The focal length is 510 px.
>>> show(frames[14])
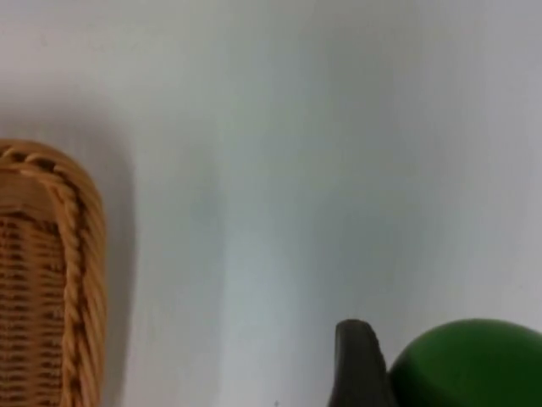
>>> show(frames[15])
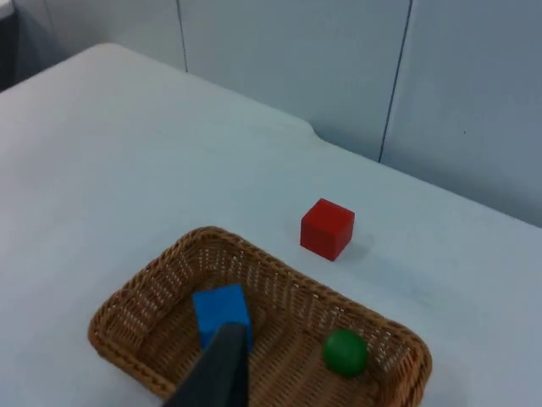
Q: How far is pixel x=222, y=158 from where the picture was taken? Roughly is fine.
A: 78 cm
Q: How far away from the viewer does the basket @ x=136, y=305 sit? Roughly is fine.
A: 53 cm
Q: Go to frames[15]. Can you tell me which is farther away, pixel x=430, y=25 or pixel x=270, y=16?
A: Pixel x=270, y=16
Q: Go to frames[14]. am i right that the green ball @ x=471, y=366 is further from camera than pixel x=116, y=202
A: No
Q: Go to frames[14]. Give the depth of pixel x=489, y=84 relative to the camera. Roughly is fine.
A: 28 cm
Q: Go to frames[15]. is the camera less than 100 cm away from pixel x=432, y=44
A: Yes
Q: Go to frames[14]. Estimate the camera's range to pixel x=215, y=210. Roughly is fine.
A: 28 cm
